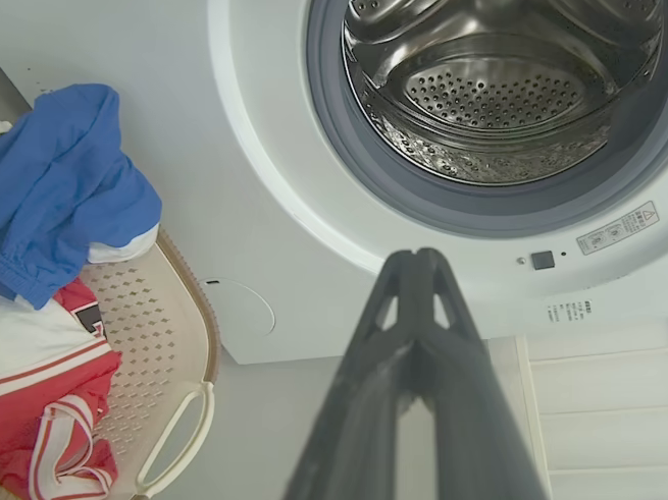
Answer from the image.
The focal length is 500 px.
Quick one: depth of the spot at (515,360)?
1.995 metres
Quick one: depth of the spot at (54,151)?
0.431 metres
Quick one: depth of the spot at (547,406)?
1.944 metres
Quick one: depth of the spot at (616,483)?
1.753 metres
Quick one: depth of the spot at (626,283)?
0.489 metres
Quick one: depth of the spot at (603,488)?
1.775 metres
